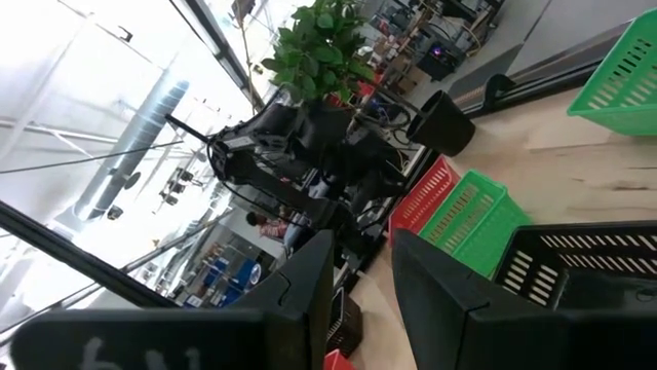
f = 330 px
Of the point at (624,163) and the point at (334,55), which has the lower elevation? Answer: the point at (624,163)
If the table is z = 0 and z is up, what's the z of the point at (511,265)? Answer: 3.8 centimeters
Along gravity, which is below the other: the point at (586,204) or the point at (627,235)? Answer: the point at (586,204)
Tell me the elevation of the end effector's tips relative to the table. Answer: 20.2 centimeters
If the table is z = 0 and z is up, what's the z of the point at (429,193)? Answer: 4.0 centimeters
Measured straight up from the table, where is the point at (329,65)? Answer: 29.5 centimeters
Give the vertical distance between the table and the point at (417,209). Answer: 3.9 centimeters
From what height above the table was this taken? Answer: 23.1 centimeters
